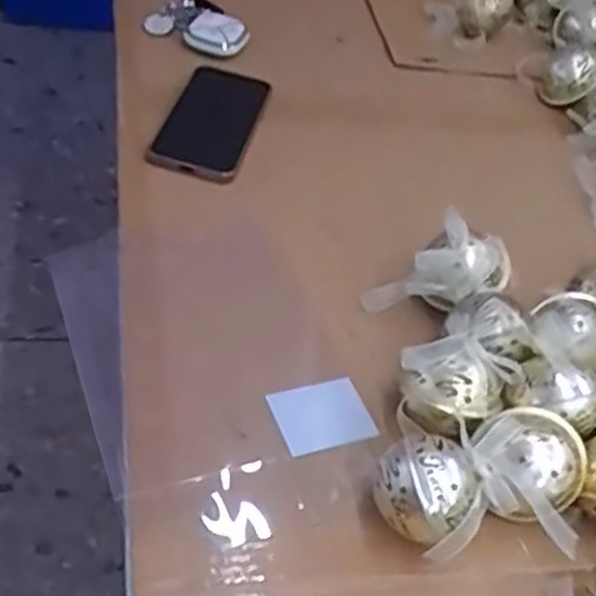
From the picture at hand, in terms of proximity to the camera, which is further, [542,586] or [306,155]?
[306,155]

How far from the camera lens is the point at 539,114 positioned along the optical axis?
0.78 metres

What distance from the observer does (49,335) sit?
4.877ft

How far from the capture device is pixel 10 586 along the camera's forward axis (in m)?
1.12

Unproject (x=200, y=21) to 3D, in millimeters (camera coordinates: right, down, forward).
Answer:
(-94, -262, 744)

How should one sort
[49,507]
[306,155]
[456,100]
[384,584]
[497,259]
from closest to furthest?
1. [384,584]
2. [497,259]
3. [306,155]
4. [456,100]
5. [49,507]

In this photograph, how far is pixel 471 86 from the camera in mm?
783

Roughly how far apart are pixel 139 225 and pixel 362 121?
0.883 feet

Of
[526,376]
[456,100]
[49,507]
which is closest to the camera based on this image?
[526,376]

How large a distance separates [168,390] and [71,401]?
101.5cm

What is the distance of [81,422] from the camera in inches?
53.49

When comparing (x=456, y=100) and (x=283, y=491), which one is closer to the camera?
(x=283, y=491)

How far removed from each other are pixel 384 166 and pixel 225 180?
160 millimetres

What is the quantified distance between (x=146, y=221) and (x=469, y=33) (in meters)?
0.47

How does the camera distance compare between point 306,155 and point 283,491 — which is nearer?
point 283,491

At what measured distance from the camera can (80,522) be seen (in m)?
1.22

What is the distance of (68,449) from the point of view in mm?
1314

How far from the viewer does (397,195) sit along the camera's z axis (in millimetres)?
675

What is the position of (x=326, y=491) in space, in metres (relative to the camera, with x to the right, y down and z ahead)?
(0.016, 0.107, 0.417)

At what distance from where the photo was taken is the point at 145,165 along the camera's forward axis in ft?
1.95

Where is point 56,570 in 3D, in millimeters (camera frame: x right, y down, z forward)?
(-377, 426, 1150)

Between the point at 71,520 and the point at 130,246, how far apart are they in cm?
85.0

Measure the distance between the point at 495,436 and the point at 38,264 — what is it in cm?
139.4
